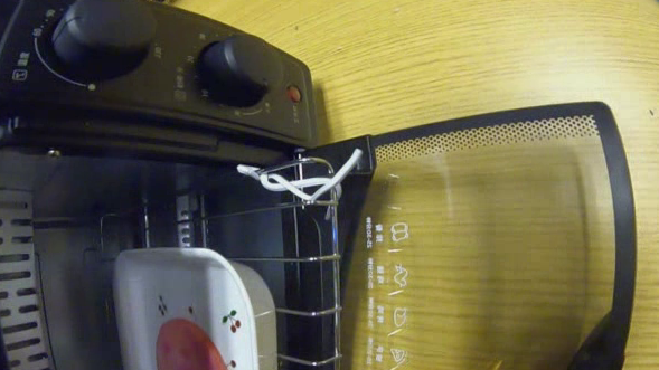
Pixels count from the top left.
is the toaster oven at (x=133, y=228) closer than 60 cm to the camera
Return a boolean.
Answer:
true
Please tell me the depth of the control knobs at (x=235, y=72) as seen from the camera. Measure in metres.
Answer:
0.143 m
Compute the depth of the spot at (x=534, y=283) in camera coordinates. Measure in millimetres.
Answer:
150 mm
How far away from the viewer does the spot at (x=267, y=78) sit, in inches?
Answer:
6.1 in
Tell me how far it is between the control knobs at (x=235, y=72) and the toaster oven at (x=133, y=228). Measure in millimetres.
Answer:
204 mm
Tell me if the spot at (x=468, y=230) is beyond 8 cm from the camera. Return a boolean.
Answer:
true
